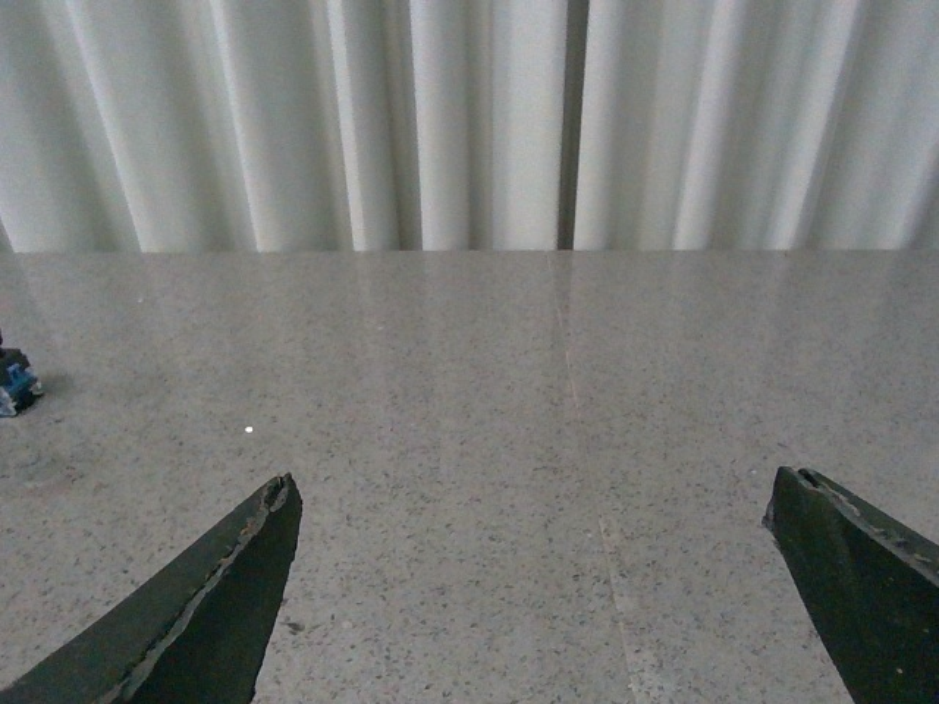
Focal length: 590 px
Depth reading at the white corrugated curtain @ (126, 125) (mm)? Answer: 636 millimetres
